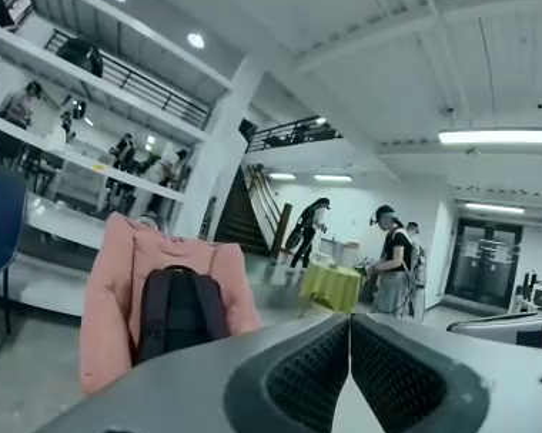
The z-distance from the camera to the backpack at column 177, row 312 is 72 cm.
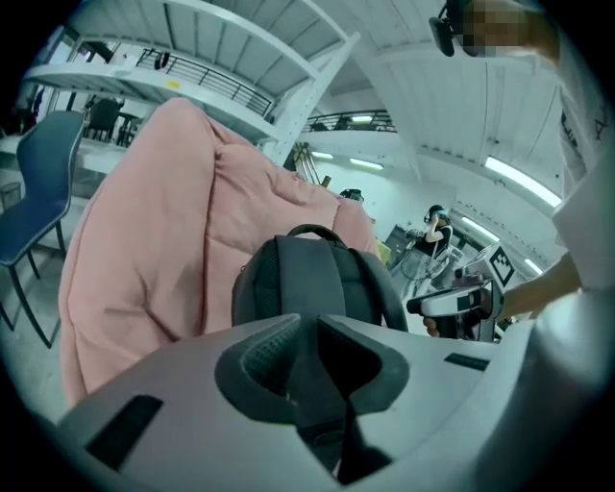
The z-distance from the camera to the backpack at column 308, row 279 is 14 cm.
